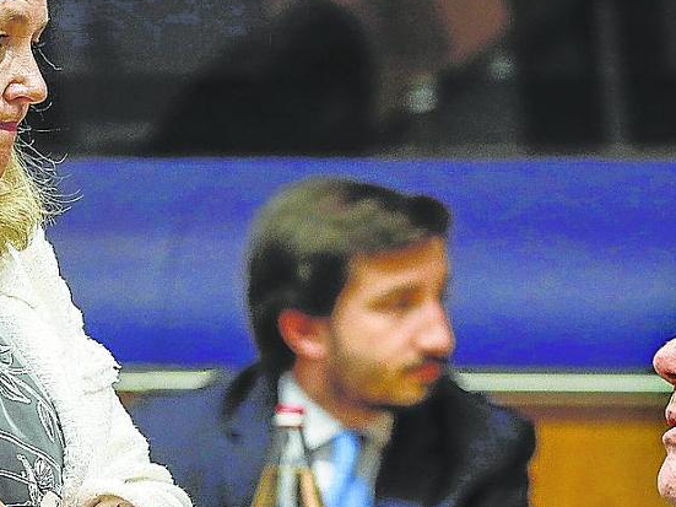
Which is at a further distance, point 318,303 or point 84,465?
point 318,303

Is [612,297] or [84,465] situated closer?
[84,465]

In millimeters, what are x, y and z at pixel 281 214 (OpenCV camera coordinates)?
(-109, -76, 8078)

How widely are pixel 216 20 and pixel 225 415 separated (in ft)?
3.66

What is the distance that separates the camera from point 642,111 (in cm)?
828

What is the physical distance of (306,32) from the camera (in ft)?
27.6

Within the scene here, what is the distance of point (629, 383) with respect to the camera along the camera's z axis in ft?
26.4

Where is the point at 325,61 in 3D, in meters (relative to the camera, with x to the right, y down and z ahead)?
(-0.02, -0.38, 8.39)

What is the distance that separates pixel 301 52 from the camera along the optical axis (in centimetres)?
842

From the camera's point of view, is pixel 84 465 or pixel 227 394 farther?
pixel 227 394

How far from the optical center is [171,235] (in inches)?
328

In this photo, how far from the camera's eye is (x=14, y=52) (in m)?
3.77

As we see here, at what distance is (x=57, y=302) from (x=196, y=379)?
4047mm

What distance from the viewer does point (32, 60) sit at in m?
3.82

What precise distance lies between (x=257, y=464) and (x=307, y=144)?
1080 mm

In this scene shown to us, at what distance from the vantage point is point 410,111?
27.4 feet

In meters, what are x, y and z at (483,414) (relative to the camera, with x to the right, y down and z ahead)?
(0.27, 0.29, 7.70)

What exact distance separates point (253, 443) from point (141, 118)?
1.14 meters

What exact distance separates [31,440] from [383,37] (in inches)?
186

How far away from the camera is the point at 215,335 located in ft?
27.0

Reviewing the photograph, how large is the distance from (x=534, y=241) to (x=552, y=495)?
499mm
